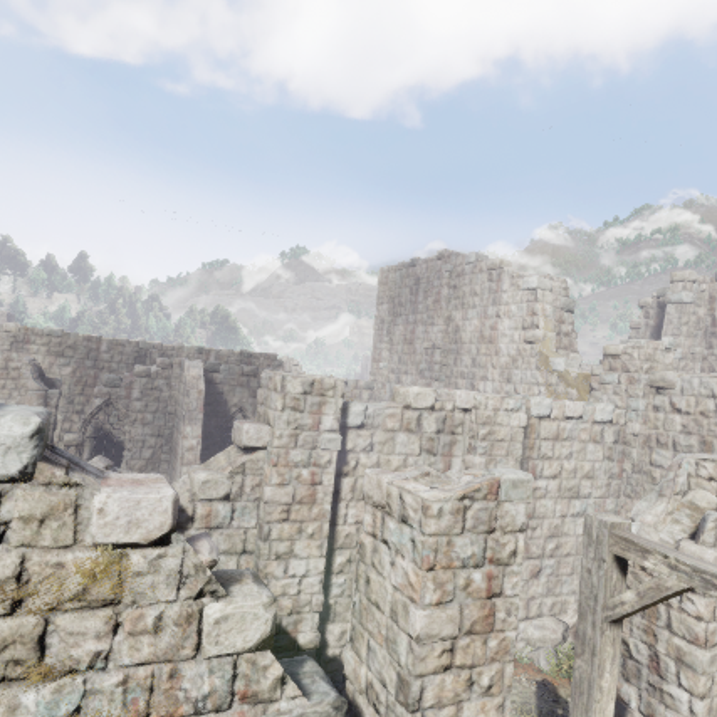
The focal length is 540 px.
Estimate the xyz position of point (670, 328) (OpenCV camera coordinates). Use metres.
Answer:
(13.24, -1.27, 22.57)

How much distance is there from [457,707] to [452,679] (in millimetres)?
306

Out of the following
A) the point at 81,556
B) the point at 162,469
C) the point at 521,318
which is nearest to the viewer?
the point at 81,556

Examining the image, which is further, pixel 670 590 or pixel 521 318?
pixel 521 318

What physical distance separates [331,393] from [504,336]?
11272 mm

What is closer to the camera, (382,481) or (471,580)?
(471,580)

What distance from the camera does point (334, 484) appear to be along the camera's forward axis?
34.8ft

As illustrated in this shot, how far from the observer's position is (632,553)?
4736mm

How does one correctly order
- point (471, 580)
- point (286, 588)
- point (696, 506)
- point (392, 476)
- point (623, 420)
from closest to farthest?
1. point (471, 580)
2. point (392, 476)
3. point (696, 506)
4. point (286, 588)
5. point (623, 420)

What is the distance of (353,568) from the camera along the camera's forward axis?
10.8 metres

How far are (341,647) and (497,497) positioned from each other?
692 cm

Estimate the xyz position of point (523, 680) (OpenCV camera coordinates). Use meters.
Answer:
(3.51, 6.86, 11.55)

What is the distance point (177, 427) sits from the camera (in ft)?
70.7

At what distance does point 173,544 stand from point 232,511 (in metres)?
5.45

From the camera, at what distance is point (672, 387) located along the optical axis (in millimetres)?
13710

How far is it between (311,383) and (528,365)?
10818mm

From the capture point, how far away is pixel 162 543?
439 centimetres

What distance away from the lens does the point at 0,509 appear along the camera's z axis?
390 cm

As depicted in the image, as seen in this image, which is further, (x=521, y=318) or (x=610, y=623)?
(x=521, y=318)

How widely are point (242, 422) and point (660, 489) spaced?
729 centimetres

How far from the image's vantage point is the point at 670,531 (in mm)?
8337

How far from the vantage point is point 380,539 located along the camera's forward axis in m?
5.94

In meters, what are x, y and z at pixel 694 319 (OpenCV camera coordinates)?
(14.26, -1.63, 22.60)
